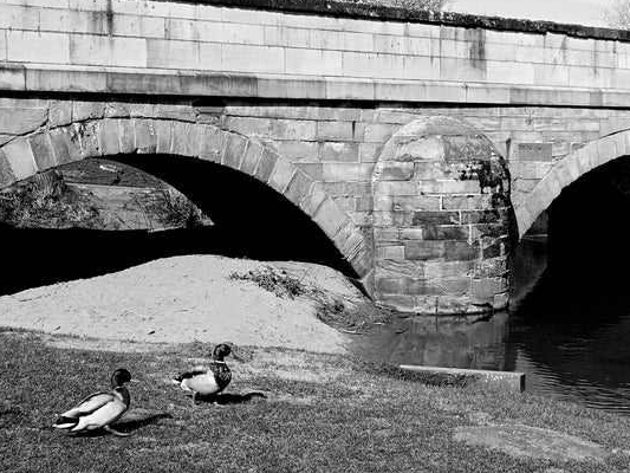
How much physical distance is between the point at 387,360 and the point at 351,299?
2321 mm

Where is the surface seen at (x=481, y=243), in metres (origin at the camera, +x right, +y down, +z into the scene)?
(2.37, 0.09, 13.49)

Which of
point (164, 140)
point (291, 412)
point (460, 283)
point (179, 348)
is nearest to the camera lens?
point (291, 412)

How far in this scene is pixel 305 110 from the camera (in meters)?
12.7

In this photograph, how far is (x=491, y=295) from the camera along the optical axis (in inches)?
541

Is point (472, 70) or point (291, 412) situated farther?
point (472, 70)

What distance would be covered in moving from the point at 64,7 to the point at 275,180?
11.6ft

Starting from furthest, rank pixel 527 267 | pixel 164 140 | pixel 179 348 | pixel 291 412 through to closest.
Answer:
pixel 527 267 → pixel 164 140 → pixel 179 348 → pixel 291 412

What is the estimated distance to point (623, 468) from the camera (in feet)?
20.7

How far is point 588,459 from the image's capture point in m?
6.43

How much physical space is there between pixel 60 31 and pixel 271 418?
5791mm

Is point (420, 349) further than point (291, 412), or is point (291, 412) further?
point (420, 349)

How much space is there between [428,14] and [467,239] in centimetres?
330

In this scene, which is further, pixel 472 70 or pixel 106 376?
pixel 472 70

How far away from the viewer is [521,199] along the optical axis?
49.0 ft

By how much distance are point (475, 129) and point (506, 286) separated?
2.39 metres

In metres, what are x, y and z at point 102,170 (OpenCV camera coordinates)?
(-5.42, -1.67, 23.99)

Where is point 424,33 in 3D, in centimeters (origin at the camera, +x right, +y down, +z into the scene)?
(159, -294, 1370)

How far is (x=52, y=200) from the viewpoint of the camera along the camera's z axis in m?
19.9

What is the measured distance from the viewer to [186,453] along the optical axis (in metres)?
6.00

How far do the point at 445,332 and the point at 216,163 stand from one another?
3.85 meters

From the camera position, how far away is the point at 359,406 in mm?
7453

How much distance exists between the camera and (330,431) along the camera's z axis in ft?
21.8
